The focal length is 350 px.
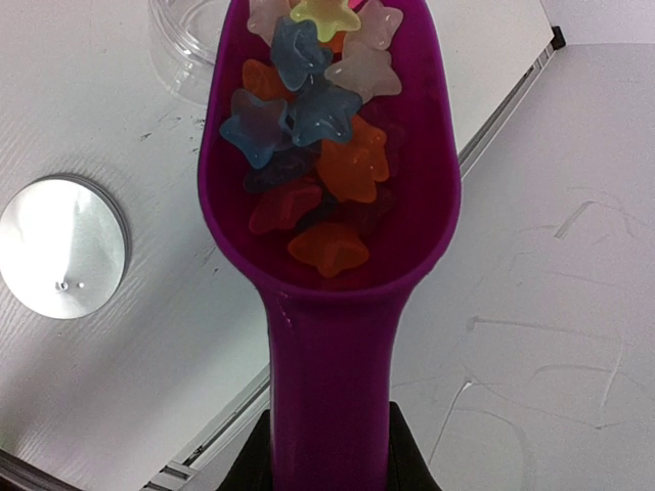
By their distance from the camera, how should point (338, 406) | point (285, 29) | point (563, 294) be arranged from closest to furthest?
point (338, 406) < point (285, 29) < point (563, 294)

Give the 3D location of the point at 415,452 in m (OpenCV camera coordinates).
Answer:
(0.022, 0.048, 0.070)

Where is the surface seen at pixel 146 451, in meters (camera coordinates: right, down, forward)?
(-0.139, 0.165, 0.226)

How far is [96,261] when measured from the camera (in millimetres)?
173

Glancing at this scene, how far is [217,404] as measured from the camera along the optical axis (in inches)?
9.62

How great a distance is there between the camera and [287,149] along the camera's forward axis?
0.087 m

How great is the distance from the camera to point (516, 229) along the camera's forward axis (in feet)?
0.792

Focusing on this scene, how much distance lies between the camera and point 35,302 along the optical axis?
16.1 centimetres

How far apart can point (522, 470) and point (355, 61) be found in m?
0.203

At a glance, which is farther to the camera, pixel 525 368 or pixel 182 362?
pixel 182 362

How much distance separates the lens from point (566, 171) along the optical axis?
23.9 cm

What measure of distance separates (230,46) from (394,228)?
6.6cm

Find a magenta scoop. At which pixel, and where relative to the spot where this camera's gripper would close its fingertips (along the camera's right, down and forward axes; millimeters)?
(328,339), offset (2, -35, -31)

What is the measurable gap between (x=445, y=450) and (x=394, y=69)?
198 millimetres

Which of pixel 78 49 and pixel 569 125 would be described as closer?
pixel 78 49

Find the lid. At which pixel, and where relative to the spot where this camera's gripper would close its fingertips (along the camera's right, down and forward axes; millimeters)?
[64,246], offset (-144, -52, 70)

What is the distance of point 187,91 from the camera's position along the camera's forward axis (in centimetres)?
18.2

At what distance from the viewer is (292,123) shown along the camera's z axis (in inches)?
3.40

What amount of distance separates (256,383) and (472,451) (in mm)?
166
